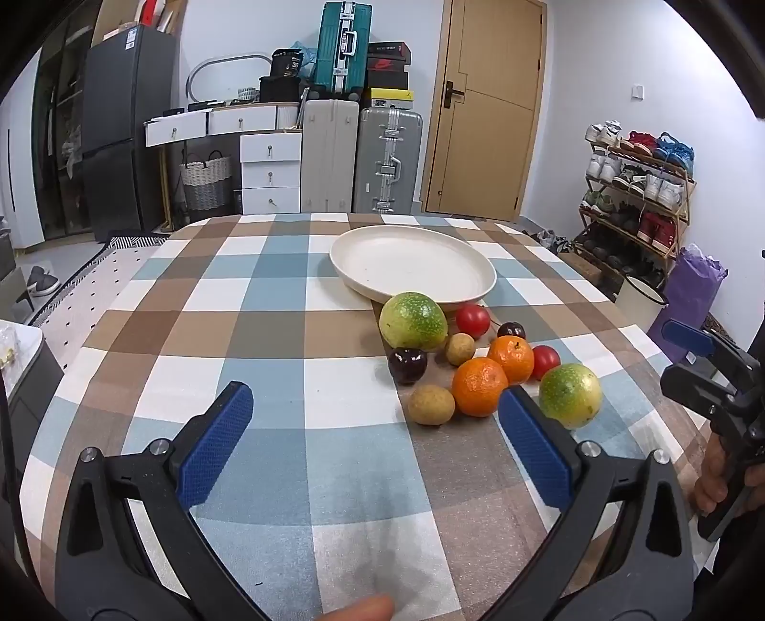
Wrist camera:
Straight-line distance, the white plate at pixel 386,262 to the small brown round fruit at pixel 431,404?
Answer:
9.0 inches
From this photo, how wide is the dark cherry at pixel 407,365?
Answer:
1.1 inches
In terms of distance to the camera, which is greater: the green fruit at pixel 412,320 or the small brown round fruit at pixel 431,404?
Answer:
the green fruit
